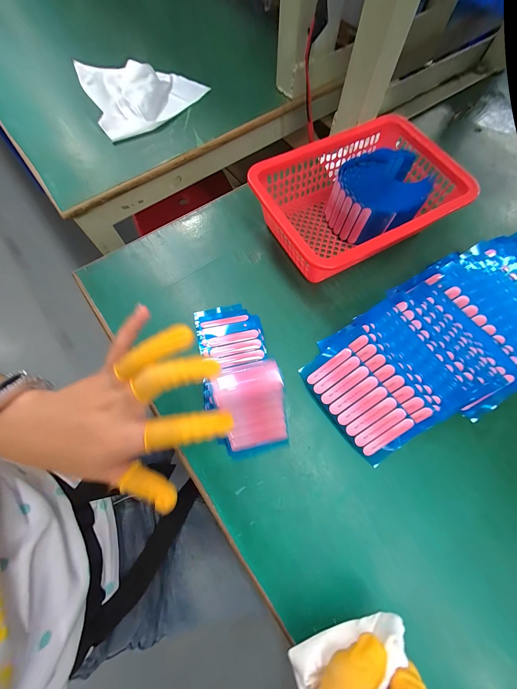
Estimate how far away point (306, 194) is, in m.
0.275
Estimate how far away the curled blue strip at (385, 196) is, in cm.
31.5
